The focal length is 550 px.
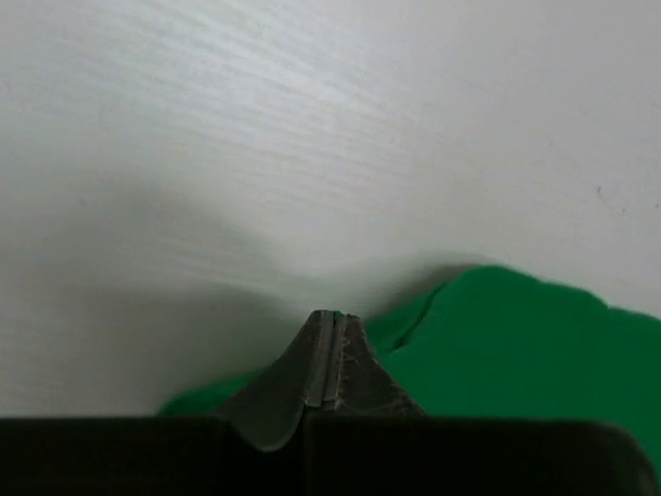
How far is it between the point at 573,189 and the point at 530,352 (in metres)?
0.073

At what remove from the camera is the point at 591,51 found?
220mm

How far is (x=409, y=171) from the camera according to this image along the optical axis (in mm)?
206

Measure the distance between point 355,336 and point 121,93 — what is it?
109mm

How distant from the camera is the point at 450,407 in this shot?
0.228 meters

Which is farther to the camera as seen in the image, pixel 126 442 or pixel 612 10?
pixel 612 10

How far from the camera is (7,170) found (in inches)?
6.59

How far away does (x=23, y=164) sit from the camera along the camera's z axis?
168mm

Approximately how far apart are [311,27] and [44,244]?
0.111m

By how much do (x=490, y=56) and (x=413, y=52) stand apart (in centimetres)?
3.2

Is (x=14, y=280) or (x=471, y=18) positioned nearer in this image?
(x=14, y=280)

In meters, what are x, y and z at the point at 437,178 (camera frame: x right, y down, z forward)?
(0.041, -0.026, 0.210)

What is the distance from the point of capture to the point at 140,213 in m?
0.181

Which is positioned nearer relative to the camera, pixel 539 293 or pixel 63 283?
pixel 63 283

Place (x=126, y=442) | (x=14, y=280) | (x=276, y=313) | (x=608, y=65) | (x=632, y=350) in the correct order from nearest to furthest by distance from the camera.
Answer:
(x=126, y=442)
(x=14, y=280)
(x=276, y=313)
(x=608, y=65)
(x=632, y=350)

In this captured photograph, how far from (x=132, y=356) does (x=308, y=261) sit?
69mm

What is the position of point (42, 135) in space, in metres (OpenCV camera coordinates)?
(-0.086, -0.034, 0.168)

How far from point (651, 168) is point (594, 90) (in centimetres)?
4.9

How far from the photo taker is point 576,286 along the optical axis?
24.1 cm

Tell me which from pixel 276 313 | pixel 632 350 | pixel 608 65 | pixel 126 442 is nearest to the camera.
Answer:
pixel 126 442

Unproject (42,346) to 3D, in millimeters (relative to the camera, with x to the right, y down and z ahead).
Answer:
(-93, 32, 179)

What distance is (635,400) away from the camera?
0.264 meters

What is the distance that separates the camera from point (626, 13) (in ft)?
0.726
